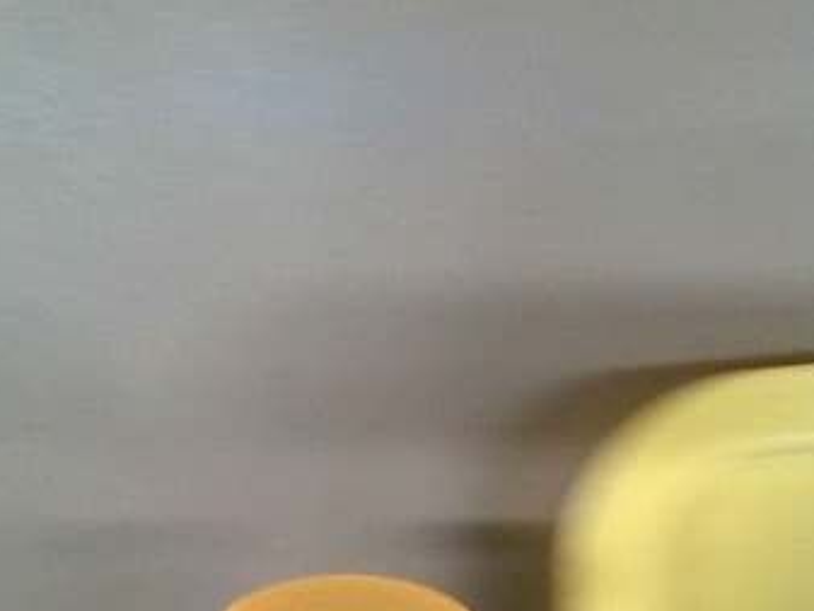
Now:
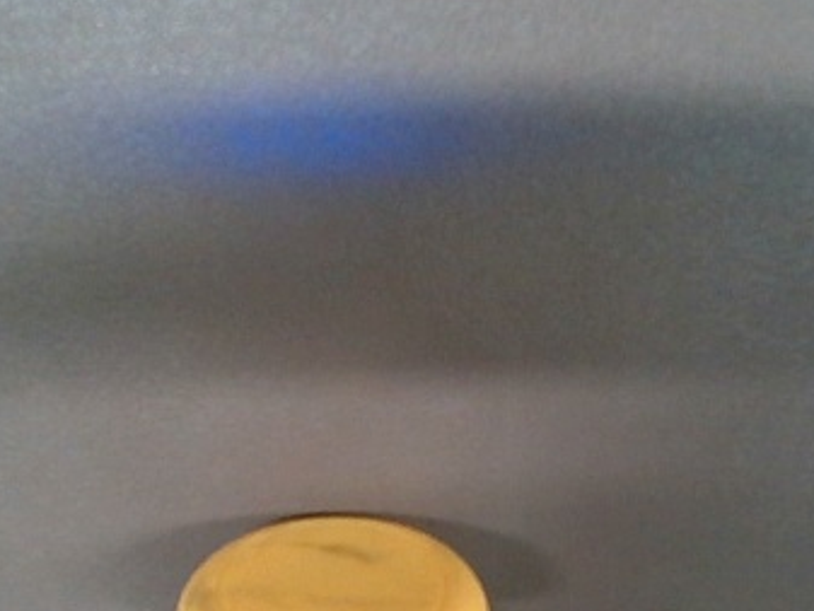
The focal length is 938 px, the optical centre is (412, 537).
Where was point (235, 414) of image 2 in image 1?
out of view
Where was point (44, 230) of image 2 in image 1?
out of view
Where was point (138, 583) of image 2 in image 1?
out of view
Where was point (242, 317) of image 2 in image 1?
out of view
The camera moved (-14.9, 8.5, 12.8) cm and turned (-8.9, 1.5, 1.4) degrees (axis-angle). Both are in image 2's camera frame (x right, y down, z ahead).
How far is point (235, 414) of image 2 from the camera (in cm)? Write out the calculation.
In image 1: out of view, so can't triangulate
Depth: about 12.5 cm
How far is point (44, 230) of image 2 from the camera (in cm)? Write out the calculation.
In image 1: out of view, so can't triangulate
Depth: about 11.3 cm
